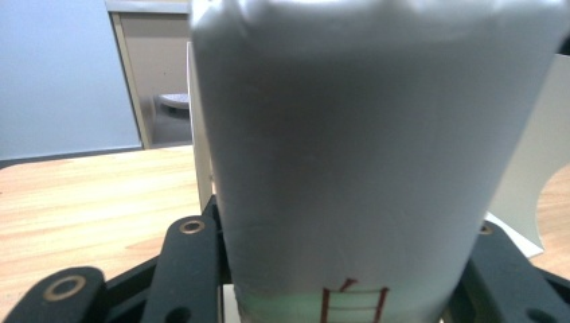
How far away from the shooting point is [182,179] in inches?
13.91

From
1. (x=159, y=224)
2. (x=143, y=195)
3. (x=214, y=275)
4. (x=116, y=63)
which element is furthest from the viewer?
(x=116, y=63)

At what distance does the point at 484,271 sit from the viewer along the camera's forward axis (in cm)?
6.1

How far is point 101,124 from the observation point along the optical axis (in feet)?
4.172

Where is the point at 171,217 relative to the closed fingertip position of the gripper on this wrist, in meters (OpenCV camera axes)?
(-0.126, 0.049, 0.184)

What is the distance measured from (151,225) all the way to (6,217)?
14.4 cm

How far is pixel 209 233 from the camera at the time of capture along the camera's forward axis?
0.075 meters

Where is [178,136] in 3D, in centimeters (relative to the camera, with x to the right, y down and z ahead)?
(-58.7, -13.8, 159.9)

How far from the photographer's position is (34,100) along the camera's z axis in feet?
3.702

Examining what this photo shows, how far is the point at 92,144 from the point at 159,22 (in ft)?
2.039

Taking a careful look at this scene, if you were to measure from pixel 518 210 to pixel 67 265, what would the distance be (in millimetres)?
429

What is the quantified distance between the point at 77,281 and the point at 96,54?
4.396ft

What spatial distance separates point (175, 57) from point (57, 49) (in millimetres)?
413

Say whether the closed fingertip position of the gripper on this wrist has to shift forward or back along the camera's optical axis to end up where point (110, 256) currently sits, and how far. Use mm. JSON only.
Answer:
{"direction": "forward", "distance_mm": 140}

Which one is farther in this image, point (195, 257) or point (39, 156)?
point (39, 156)

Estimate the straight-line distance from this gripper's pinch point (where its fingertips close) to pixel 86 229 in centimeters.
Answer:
26.5

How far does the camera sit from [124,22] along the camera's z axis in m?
1.097

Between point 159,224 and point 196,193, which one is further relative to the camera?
point 196,193

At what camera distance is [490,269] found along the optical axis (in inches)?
2.41

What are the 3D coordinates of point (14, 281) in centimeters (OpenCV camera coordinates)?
(-21.4, 9.5, 22.9)

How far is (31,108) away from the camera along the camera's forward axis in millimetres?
1139

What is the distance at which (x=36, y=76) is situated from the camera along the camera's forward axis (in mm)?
1090

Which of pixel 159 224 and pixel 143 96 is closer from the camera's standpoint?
pixel 159 224

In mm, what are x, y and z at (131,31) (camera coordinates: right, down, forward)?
(-598, -504, 1123)

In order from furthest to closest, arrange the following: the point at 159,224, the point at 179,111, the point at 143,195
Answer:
the point at 179,111
the point at 143,195
the point at 159,224

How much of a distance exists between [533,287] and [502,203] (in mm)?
317

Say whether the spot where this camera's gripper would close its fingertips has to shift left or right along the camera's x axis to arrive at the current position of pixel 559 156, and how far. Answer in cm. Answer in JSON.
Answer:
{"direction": "right", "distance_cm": 23.5}
